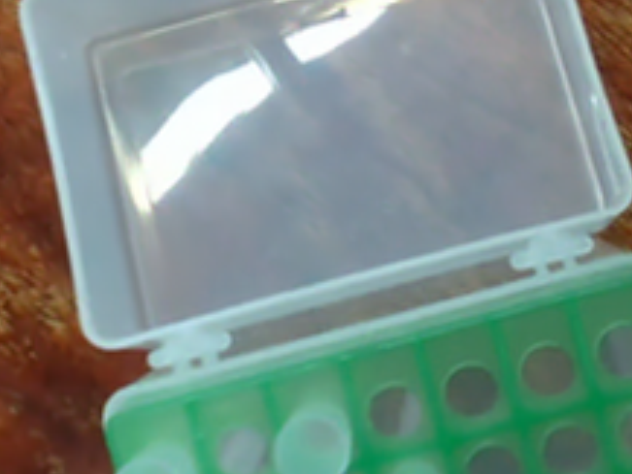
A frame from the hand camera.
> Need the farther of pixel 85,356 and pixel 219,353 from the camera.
It's pixel 85,356.
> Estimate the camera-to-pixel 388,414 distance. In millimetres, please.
Roughly 281 millimeters.
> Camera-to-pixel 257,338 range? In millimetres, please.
It's 312 millimeters away.
